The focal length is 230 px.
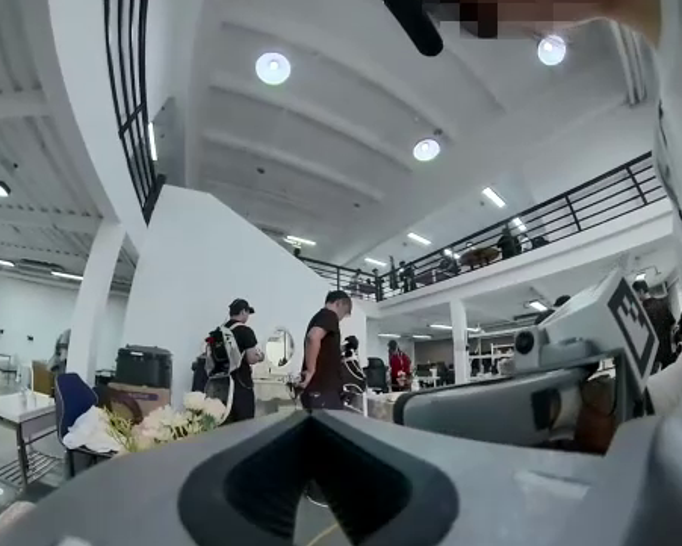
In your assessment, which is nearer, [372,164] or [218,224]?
[218,224]

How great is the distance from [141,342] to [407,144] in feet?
22.60

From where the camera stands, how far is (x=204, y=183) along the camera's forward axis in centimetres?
618.3

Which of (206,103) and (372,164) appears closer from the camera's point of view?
(206,103)

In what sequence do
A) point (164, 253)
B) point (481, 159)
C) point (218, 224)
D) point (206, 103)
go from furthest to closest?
1. point (481, 159)
2. point (206, 103)
3. point (218, 224)
4. point (164, 253)

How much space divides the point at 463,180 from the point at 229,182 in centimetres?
679.2

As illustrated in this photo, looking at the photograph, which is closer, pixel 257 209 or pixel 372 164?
pixel 372 164

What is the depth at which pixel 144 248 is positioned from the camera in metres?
2.65

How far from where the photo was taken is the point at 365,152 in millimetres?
5820

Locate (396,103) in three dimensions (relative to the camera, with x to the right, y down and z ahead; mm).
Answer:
(1330, -3814, 4618)

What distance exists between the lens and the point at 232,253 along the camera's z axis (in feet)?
10.99

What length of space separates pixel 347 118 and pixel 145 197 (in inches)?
179.12

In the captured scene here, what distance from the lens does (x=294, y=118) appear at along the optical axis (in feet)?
15.98

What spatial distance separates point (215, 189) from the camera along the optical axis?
6451 millimetres

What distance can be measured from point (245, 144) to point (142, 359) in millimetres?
5591

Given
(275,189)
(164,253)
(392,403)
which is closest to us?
(392,403)

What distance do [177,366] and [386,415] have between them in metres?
2.60

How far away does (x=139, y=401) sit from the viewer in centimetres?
139.7

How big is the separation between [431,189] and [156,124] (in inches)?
301.56

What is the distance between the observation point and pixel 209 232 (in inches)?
128.48

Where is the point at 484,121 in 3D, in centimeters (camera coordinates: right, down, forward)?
(349.7, -365.8, 469.1)

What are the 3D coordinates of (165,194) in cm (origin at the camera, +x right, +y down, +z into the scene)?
(-283.3, -138.8, 307.0)

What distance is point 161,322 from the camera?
8.039 ft
